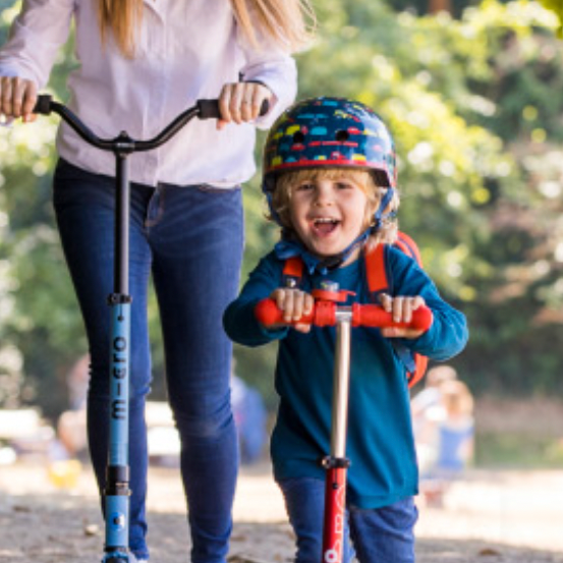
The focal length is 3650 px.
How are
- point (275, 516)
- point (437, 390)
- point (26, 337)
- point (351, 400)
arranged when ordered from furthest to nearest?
point (26, 337) → point (437, 390) → point (275, 516) → point (351, 400)

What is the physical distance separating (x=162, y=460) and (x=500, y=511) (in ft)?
37.4

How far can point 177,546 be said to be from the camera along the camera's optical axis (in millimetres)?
16919

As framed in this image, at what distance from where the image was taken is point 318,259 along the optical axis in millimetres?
8649

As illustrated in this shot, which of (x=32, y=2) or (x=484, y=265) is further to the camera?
(x=484, y=265)

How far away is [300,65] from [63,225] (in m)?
40.3

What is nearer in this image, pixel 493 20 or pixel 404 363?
pixel 404 363

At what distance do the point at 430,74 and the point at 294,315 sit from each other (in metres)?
48.2

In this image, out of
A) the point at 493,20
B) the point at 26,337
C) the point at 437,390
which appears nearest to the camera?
the point at 437,390

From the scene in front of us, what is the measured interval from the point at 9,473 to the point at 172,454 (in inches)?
207

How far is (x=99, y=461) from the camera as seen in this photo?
428 inches

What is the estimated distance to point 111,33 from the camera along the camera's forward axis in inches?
419

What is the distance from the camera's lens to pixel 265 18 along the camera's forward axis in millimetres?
10666

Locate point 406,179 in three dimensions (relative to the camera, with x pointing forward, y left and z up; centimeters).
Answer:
(5488, -188, 153)

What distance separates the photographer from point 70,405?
2504 inches

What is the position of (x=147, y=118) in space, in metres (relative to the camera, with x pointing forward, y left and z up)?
(10.70, 0.39, 0.48)

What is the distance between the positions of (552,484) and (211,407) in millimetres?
40108

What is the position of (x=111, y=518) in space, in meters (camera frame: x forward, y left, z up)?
(10.30, 0.48, -0.67)

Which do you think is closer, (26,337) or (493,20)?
(493,20)

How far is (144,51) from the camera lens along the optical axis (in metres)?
10.7

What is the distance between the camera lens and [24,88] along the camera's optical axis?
10143mm

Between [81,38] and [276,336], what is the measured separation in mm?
2632

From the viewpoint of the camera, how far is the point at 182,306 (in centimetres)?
1080
